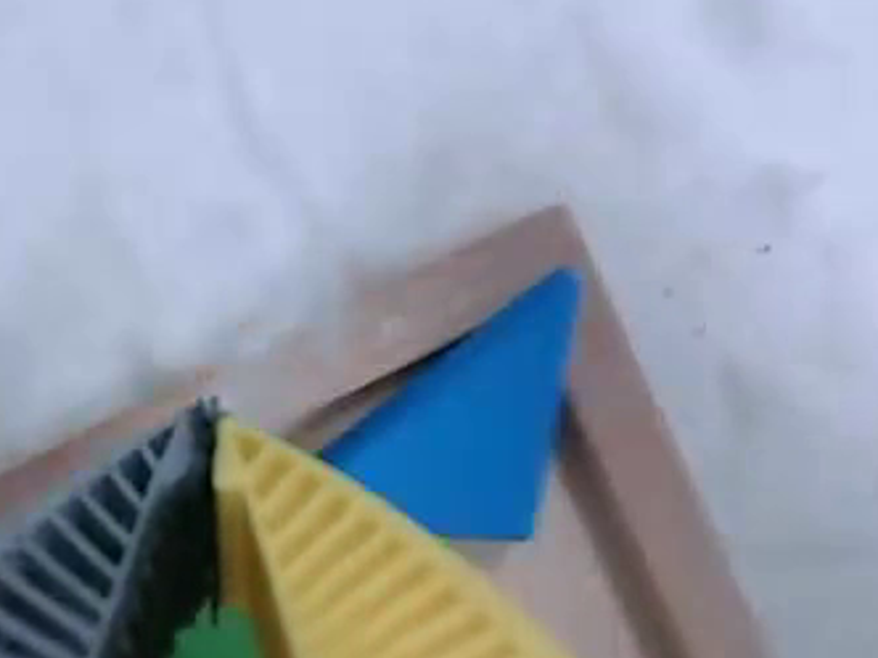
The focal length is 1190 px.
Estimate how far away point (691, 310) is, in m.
0.161
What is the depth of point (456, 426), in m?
0.144
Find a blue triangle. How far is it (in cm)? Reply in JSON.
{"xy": [458, 447], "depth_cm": 14.4}
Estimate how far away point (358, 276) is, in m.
0.159
